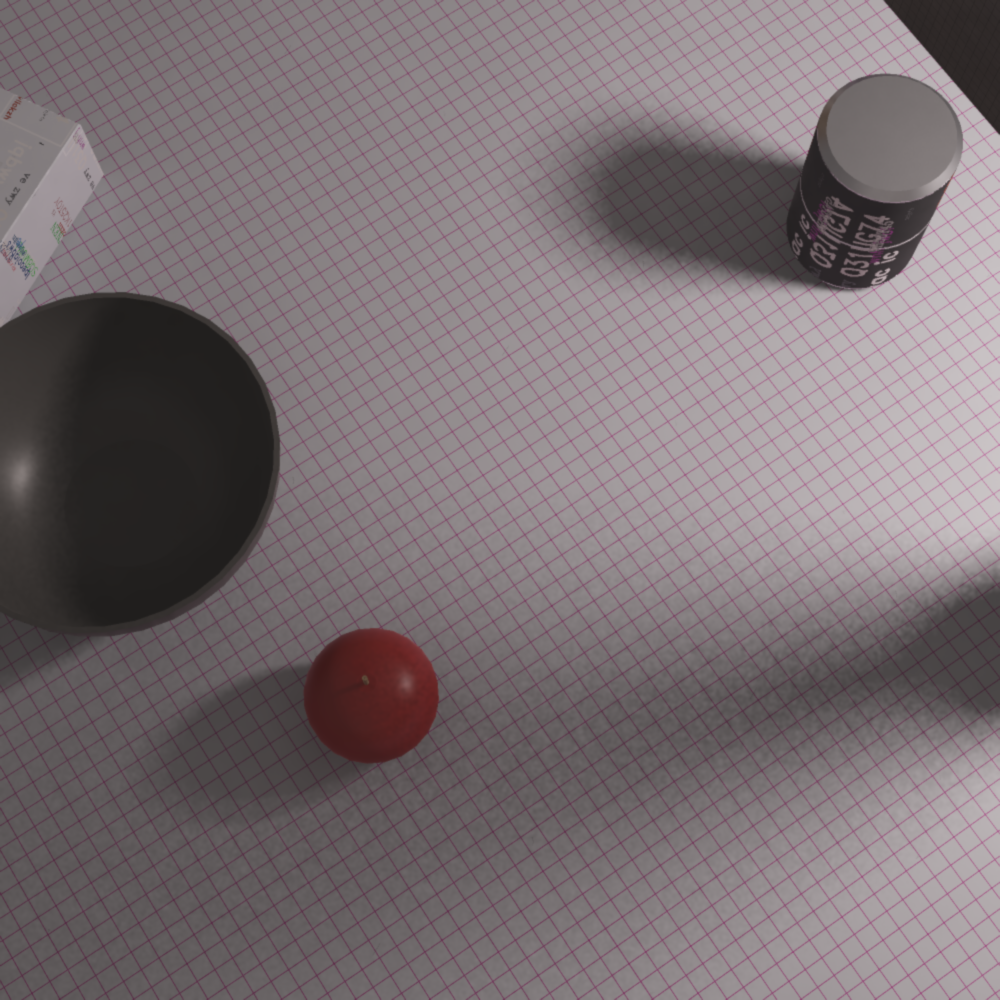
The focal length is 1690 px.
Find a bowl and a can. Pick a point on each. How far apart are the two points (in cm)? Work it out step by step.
Bowl: pixel (127, 463), depth ≈ 91.3 cm
Can: pixel (872, 179), depth ≈ 84.4 cm
Offset across the image ≈ 41.3 cm
Depth offset = 91.3 − 84.4 = 6.9 cm
Total distance = √(offset across the image² + depth offset²) = √(41.3² + 6.9²) = 41.9 cm
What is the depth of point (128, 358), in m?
0.90
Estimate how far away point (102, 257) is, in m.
0.96
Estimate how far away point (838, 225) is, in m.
0.88
